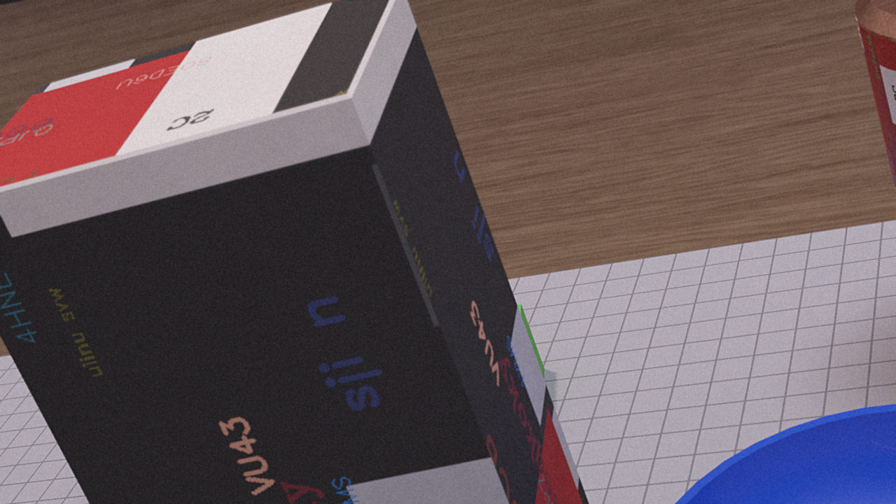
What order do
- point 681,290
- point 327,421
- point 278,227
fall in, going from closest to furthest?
1. point 278,227
2. point 327,421
3. point 681,290

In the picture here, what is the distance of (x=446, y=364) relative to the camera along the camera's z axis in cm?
34.0

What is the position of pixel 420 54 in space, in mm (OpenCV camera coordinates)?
(-6, -46, 370)

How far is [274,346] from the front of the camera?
1.126 ft

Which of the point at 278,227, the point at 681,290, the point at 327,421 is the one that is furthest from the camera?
the point at 681,290

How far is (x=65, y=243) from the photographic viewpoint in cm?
33.7

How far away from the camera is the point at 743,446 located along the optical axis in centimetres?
45.2

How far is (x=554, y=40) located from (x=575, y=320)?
278.5 centimetres

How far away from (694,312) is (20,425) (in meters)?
0.265

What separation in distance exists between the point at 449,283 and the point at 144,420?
0.075 meters

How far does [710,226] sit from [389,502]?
80.88 inches

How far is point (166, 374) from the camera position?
1.150 ft

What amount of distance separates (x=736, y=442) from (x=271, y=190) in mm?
188

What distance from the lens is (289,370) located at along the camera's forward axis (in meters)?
0.346

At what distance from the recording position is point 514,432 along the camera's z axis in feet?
1.227

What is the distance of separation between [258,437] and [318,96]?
0.083 metres

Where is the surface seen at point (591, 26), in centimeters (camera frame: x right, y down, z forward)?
(29.4, -46.2, 328.7)

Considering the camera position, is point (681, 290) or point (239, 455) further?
point (681, 290)

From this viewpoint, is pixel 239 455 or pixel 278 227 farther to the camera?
pixel 239 455

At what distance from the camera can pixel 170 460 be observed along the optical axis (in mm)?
362

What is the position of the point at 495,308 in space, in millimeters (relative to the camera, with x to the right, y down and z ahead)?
(11, 13, 384)

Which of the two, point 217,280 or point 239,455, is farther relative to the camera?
point 239,455

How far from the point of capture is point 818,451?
0.408m
